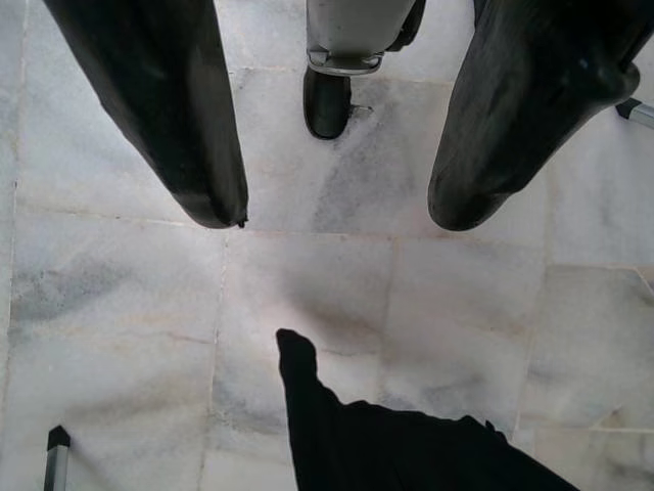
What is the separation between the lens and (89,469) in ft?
2.126

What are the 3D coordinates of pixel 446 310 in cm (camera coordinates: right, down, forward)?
(19.2, 9.9, 66.8)

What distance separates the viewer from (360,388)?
670mm

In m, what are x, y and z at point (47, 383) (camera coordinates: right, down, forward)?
(-0.437, 0.208, 0.628)

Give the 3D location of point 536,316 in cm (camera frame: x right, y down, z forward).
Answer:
(35.0, 11.3, 68.5)

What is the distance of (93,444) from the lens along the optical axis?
0.644m

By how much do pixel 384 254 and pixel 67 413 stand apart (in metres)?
0.558

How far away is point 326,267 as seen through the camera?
641 mm

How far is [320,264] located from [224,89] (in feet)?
1.859

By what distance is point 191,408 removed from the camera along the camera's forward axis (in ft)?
2.134

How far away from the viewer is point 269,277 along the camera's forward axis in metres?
0.636

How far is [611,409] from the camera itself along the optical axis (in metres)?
0.724

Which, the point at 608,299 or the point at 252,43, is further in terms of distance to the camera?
the point at 608,299

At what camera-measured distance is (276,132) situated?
23.81 inches

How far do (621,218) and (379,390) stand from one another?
1.615 ft

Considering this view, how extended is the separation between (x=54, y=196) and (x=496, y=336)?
2.370 ft

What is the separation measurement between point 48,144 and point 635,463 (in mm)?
1118

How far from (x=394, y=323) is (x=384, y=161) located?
10.17 inches

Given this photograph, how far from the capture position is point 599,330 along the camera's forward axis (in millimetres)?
700
